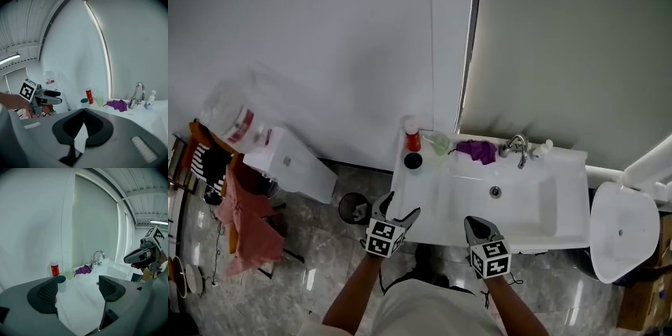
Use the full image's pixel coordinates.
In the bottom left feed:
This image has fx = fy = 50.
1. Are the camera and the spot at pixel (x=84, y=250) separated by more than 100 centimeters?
No.
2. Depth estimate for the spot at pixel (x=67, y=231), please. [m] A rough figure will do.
The spot at pixel (x=67, y=231) sits about 0.42 meters away.
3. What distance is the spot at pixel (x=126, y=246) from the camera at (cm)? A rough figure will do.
About 190 centimeters.
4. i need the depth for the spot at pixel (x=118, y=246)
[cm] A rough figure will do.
Somewhere near 146 centimeters.
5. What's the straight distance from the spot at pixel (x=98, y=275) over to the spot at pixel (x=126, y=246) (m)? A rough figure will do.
Just about 2.23 meters.
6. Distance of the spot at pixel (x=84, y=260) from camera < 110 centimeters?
Yes.
